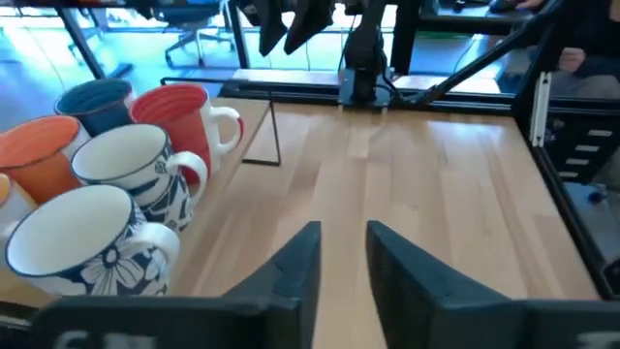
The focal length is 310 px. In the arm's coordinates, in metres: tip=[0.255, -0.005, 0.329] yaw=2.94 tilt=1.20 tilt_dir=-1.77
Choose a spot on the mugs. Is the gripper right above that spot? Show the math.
Mugs: pixel (108, 195)
Spot straight below the gripper: below the picture
Offset right in the picture: about -0.178 m
Offset up in the picture: about 0.110 m
Picture right, in the arm's axes = (cos(yaw), sin(yaw)) = (cos(2.94), sin(2.94)) = (-0.980, 0.200)
Picture up, in the arm's axes = (-sin(yaw), cos(yaw)) = (-0.200, -0.980)
Move = offset right * picture right + offset up * picture up = -0.178 * (-0.980, 0.200) + 0.110 * (-0.200, -0.980) = (0.152, -0.143) m
Target = tip + move = (0.255, -0.005) + (0.152, -0.143) = (0.407, -0.148) m
Length of the move = sqrt(0.152^2 + (-0.143)^2) = 0.209 m
Lined up (within 0.02 m)? 0.209 >= 0.02, so no
